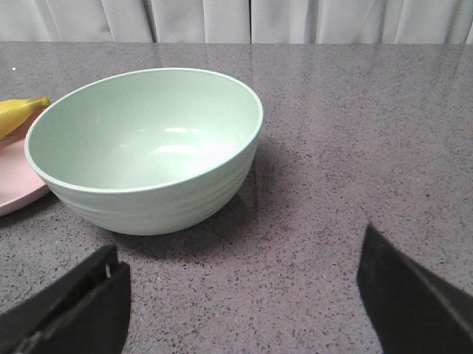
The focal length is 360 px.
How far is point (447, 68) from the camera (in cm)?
58.0
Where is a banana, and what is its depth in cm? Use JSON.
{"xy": [15, 110], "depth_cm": 44.9}
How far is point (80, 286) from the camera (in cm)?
8.7
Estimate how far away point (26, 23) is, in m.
0.758
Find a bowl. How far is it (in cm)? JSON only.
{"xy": [145, 150], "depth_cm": 40.4}
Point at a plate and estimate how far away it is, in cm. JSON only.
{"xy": [15, 184], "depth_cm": 39.5}
